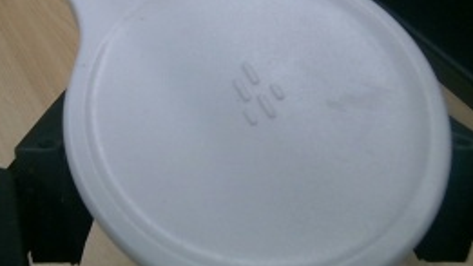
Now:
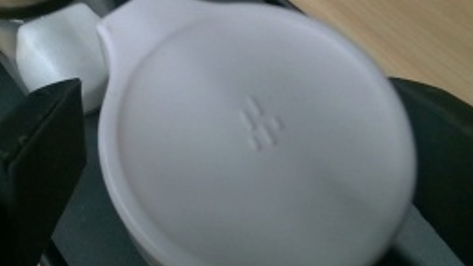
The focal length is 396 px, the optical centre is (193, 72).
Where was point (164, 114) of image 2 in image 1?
moved
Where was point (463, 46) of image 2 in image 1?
out of view
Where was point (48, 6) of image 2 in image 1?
out of view
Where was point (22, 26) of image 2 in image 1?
out of view
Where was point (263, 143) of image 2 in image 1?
moved
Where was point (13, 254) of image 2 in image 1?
on the gripper
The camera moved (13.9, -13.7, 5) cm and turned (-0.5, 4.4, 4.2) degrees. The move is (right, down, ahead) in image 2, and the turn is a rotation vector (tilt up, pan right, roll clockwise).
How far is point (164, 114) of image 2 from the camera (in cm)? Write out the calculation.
Same point in image 1: it moved, so can't triangulate
Depth by eye ~ 7.5 cm
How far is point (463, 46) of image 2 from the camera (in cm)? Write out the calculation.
Same point in image 1: out of view, so can't triangulate
Depth by eye ~ 26.0 cm
